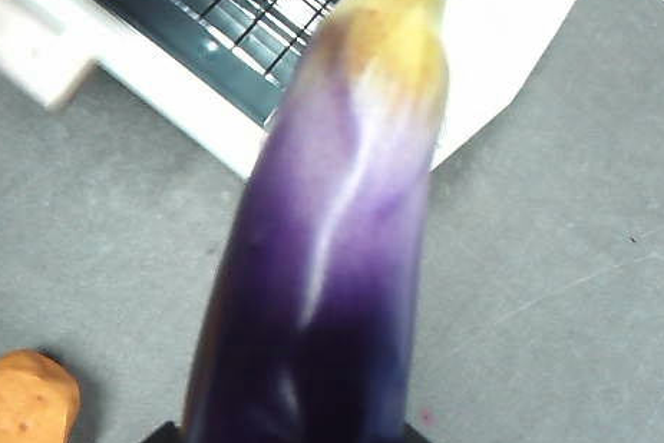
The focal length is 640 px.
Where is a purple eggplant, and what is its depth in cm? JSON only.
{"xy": [311, 344], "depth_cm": 8.9}
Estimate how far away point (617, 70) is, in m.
0.60
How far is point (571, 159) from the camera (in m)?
0.55
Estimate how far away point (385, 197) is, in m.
0.09
